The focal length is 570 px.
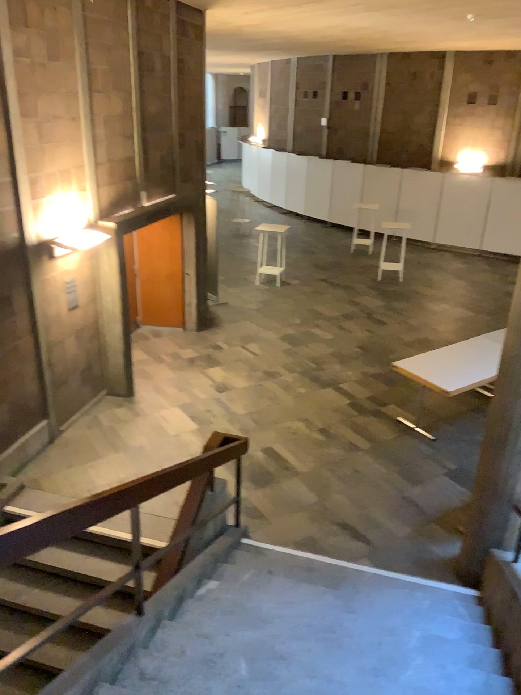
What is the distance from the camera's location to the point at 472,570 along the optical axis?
4484 mm

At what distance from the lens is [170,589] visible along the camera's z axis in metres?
3.50

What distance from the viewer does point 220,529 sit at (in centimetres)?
463

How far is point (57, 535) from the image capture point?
213 cm

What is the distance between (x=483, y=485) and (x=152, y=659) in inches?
109

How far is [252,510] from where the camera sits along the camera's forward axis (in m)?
4.99

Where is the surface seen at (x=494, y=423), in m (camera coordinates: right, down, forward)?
(1.73, 0.62, 4.23)

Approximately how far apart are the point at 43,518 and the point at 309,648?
177 centimetres

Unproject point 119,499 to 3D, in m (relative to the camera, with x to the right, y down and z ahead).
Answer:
(-0.63, 0.72, 2.60)

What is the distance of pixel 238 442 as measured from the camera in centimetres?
418

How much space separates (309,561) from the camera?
4484mm

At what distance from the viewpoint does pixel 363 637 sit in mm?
3346

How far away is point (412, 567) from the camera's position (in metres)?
4.83

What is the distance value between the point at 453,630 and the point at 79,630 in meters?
2.29

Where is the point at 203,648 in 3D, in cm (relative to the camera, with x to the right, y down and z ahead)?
(-28, 156, 290)
